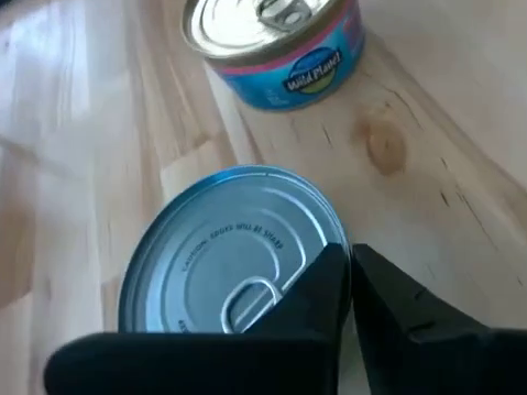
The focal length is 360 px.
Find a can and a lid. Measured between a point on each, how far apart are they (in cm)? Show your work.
Can: pixel (282, 44), depth ≈ 14.1 cm
Lid: pixel (232, 26), depth ≈ 15.2 cm
Difference across the image ≈ 2.6 cm
Depth difference = 15.2 − 14.1 = 1.1 cm
Distance = √(difference across the image² + depth difference²) = √(2.6² + 1.1²) = 2.8 cm
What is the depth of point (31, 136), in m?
0.24
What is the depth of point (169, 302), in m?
0.12
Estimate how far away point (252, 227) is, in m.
0.12
